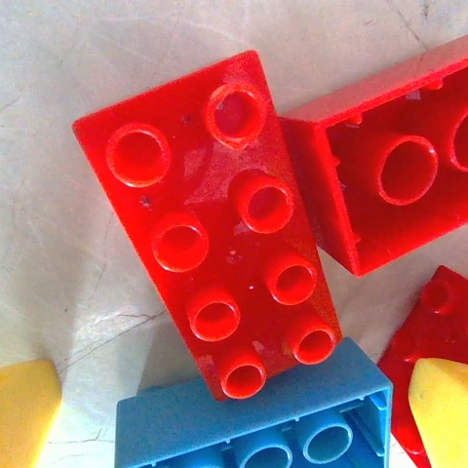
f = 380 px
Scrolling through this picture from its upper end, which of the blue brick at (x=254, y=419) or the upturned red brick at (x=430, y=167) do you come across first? the upturned red brick
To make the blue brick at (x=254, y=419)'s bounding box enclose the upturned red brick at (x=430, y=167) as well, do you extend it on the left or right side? right
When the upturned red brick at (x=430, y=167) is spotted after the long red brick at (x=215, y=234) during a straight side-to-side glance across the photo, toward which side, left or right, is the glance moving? right
